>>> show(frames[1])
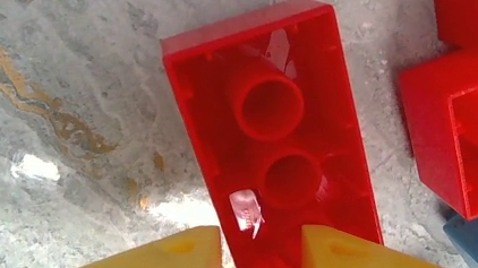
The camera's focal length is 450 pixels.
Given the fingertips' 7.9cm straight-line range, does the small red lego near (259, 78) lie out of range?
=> nope
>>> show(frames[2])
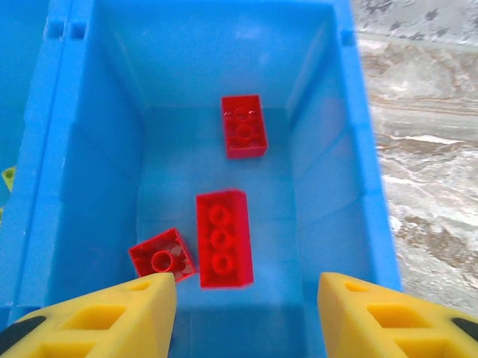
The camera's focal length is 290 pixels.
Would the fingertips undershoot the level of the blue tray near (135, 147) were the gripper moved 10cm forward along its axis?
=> yep
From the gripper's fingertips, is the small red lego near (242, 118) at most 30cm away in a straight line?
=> yep
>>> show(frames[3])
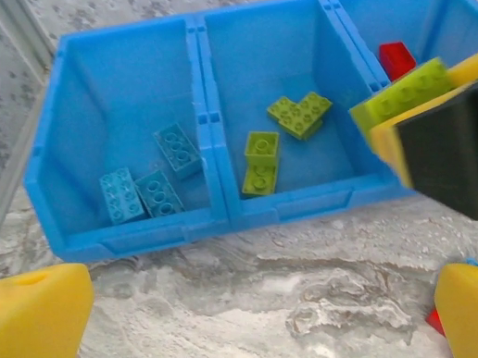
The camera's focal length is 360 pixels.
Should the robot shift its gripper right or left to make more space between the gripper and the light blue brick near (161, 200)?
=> right
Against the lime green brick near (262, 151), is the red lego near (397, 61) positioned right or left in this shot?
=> right
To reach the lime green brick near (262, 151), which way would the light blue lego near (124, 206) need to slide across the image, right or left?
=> right
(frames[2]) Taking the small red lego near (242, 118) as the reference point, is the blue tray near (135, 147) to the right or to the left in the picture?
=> left
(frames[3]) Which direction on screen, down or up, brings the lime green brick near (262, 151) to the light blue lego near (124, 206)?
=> down
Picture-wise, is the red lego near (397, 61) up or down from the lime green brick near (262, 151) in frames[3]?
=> up
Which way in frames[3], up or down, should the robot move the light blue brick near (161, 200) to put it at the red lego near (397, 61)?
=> up
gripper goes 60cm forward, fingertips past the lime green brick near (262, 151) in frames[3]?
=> yep
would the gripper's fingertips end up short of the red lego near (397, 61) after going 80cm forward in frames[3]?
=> nope
